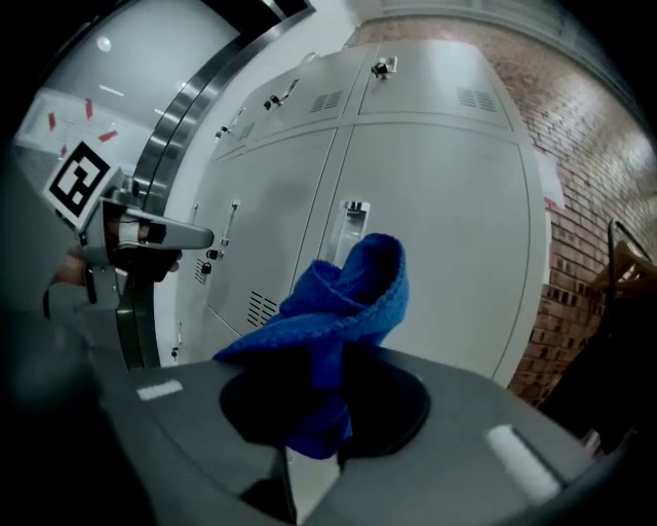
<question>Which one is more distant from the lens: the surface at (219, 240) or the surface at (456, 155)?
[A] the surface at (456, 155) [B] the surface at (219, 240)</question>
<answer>B</answer>
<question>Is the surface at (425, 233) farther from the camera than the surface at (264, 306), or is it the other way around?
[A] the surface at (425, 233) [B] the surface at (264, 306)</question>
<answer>B</answer>
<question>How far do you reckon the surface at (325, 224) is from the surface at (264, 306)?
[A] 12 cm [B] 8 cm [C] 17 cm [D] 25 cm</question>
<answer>C</answer>
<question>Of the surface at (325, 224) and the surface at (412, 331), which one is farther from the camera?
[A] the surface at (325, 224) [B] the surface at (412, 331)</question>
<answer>A</answer>
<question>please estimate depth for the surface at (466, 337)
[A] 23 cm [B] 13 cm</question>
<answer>B</answer>
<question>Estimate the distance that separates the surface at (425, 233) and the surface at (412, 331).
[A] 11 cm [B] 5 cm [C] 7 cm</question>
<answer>A</answer>
